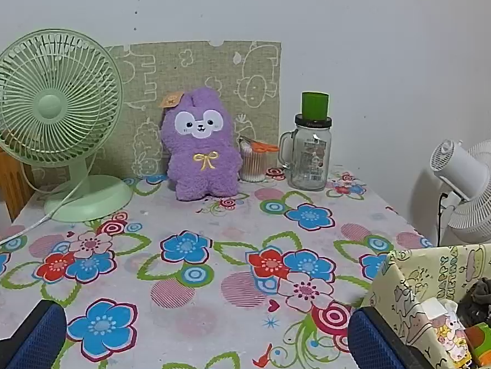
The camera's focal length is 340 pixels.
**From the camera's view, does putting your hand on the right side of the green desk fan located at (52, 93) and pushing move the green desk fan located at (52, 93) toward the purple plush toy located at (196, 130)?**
No

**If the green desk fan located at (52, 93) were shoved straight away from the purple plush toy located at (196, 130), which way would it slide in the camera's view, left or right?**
Left

